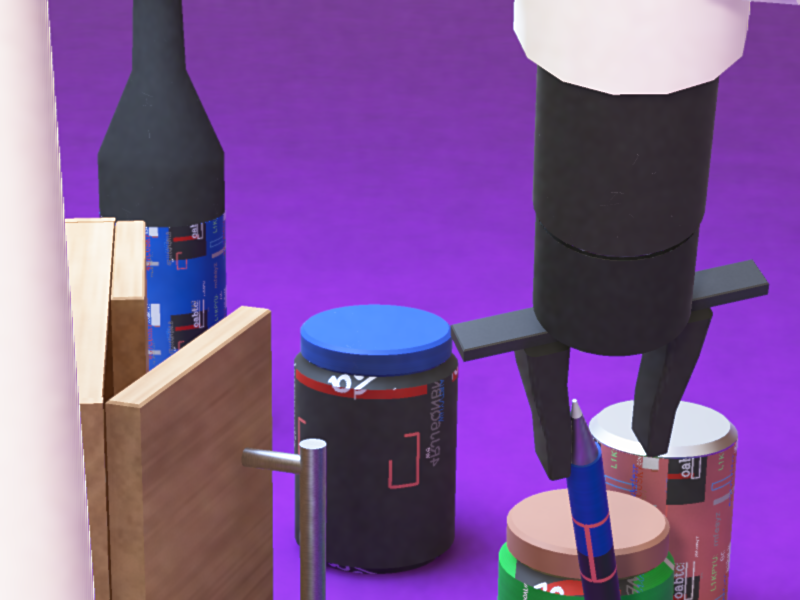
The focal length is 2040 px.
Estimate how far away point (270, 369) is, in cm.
85.7
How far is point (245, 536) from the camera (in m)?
0.85
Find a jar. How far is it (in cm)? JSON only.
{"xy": [380, 433], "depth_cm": 107.0}
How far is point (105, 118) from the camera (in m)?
2.17
